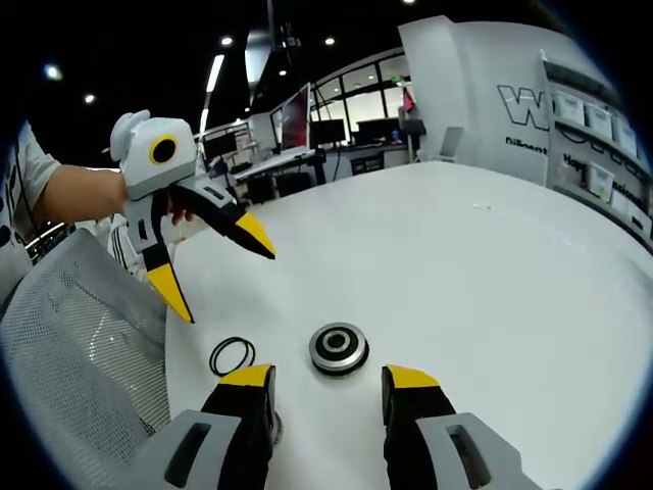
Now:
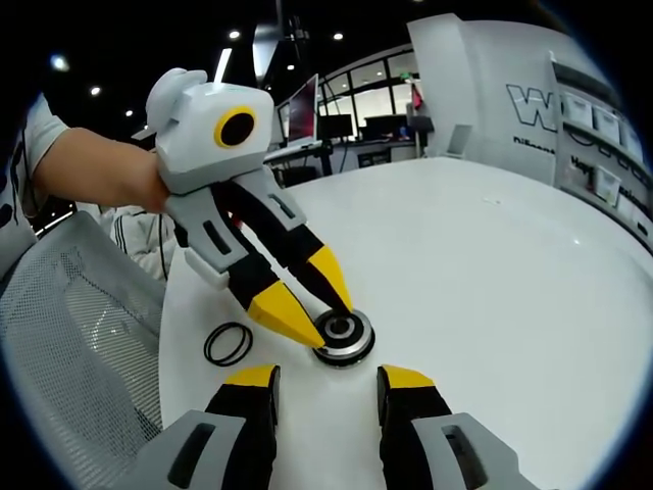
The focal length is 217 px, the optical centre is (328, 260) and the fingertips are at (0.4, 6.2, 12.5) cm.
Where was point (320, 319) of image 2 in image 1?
[318, 333]
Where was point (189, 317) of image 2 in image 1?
[192, 331]
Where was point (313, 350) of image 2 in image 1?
[312, 362]
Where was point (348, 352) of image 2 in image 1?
[345, 363]
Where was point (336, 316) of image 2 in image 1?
[332, 331]
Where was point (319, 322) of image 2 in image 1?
[317, 336]
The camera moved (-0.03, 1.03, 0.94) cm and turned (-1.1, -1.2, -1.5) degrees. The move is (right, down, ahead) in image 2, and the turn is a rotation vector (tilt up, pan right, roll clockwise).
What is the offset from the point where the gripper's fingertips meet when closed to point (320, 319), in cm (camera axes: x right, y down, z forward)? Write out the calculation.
In image 1: (318, 333)
Lens distortion: small
Corrected for the turn = (318, 333) rotated by (1.1, 1.2, 1.5) degrees = (321, 328)
Disparity in y = 328 − 319 = 9 px, too small to triangulate
Estimated depth ≈ 14.6 cm
Right of the camera = (x − centre x) × depth / focal length = (320 − 328) × 14.6 / 217 = -0.5 cm
Down from the camera = (y − centre y) × depth / focal length = (319 − 260) × 14.6 / 217 = 4.0 cm
From the fingertips = (right, down, depth) − fingertips = (-0.5, 4.0, 14.6) − (0.4, 6.2, 12.5) = (-0.9, -2.2, 2.1) cm
Between the fingers? no
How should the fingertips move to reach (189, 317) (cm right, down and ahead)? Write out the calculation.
In image 1: (192, 331)
Lens distortion: too large to triangulate
Estimated depth ≈ 19.2 cm
Right of the camera ≈ -15.0 cm
Down from the camera ≈ 6.2 cm
From the fingertips = (right, down, depth) − fingertips = (-15.0, 6.2, 19.2) − (0.4, 6.2, 12.5) = (-15.4, 0.0, 6.7) cm
Between the fingers? no
